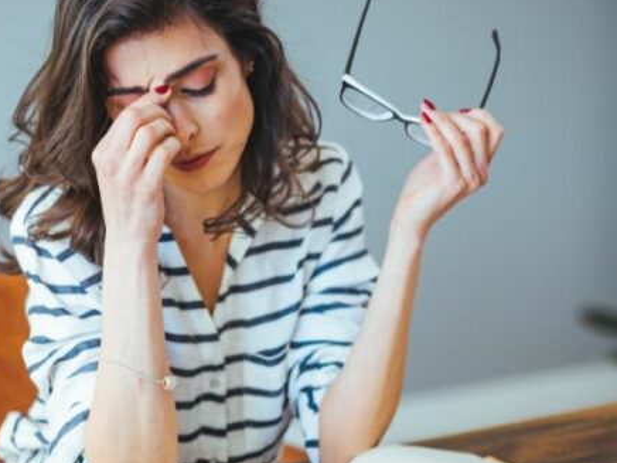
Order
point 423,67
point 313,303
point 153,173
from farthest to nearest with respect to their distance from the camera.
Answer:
point 423,67
point 313,303
point 153,173

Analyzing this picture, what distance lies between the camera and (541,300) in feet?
13.1

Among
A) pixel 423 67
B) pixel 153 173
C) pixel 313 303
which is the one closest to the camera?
pixel 153 173

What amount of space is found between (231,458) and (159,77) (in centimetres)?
51

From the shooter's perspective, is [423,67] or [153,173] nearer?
[153,173]

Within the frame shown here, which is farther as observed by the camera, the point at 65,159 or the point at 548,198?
the point at 548,198

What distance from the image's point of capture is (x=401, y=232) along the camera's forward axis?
1.75 meters

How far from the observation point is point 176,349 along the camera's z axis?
1775 millimetres

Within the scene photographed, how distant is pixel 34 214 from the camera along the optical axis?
1.73 meters

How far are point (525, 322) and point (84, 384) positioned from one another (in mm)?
2506

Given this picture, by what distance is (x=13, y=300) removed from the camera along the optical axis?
2096 mm

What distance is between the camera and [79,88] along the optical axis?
5.45 feet

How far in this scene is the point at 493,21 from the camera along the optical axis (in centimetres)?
375

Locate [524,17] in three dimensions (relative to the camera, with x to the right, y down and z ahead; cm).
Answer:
(58, -57, 381)

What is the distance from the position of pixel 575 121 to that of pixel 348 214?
216cm

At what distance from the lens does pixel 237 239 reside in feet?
6.04

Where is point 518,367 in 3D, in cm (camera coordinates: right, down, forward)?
(60, 39, 399)

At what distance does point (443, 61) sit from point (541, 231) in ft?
1.97

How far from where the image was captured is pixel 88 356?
1.64 m

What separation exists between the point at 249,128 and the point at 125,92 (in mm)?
177

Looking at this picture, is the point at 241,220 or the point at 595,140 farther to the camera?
the point at 595,140

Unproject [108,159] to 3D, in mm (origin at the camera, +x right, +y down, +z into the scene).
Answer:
(-220, -79, 1565)

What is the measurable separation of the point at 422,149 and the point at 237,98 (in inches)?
77.9
